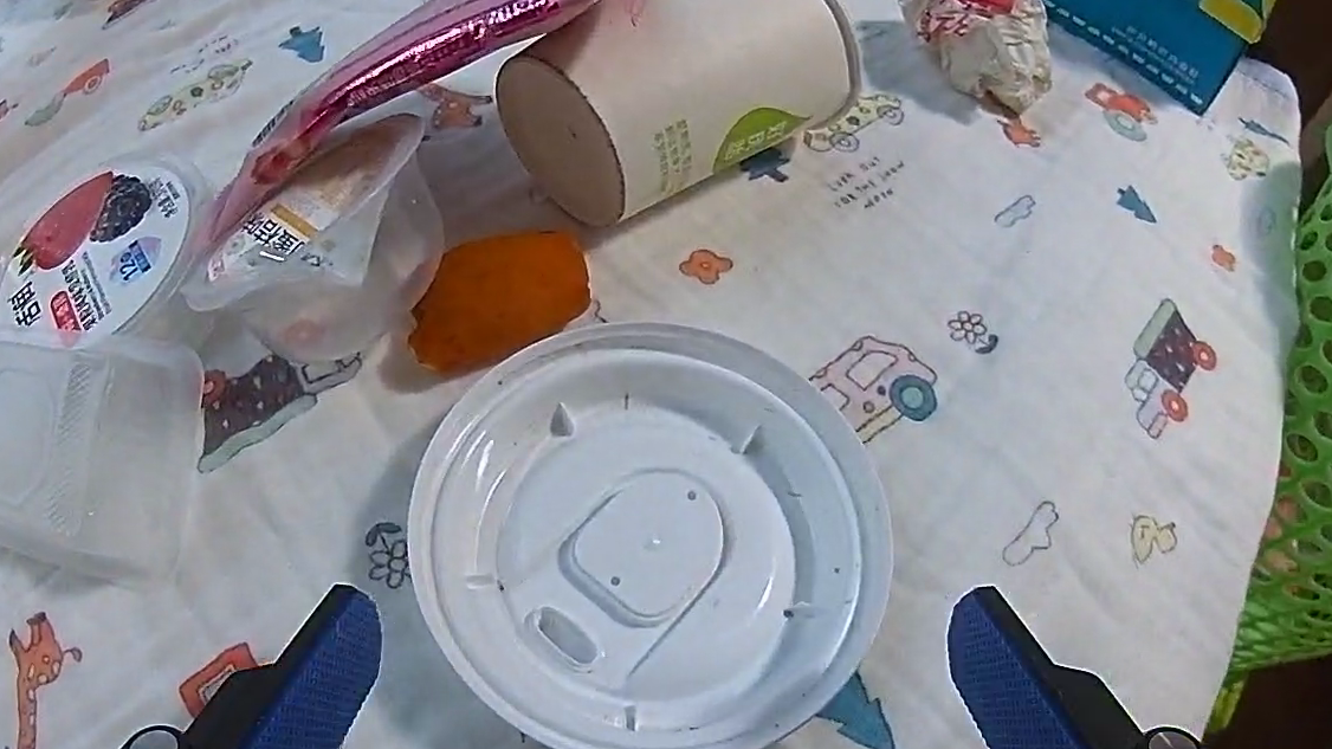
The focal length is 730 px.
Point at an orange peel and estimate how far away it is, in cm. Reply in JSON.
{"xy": [502, 296], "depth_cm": 16.6}
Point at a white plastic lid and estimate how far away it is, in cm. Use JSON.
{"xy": [650, 538], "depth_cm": 15.6}
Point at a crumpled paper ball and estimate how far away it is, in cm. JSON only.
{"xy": [981, 30], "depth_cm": 22.5}
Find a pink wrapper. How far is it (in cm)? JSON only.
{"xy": [425, 53], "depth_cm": 14.0}
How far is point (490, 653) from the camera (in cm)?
13.1
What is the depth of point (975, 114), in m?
0.251
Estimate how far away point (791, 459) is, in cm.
16.0
